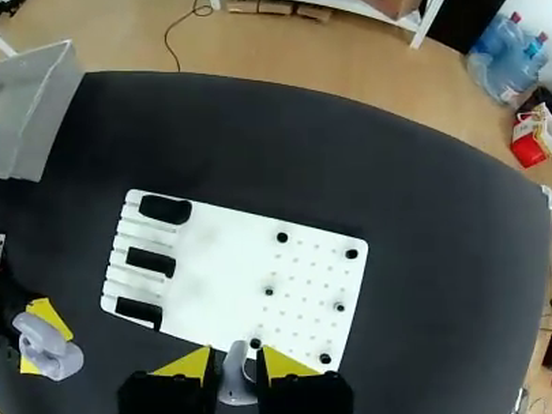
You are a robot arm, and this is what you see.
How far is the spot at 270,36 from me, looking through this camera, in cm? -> 132.7 cm
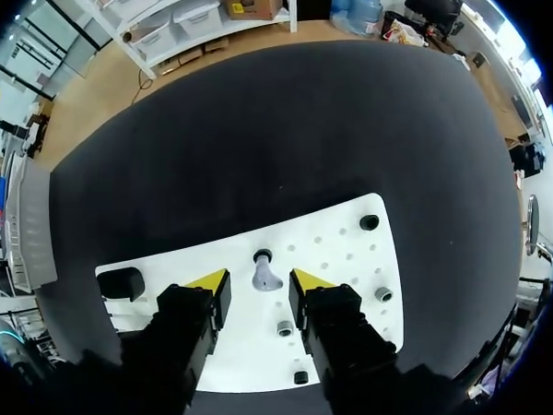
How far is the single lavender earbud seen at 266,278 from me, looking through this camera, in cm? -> 10.3 cm
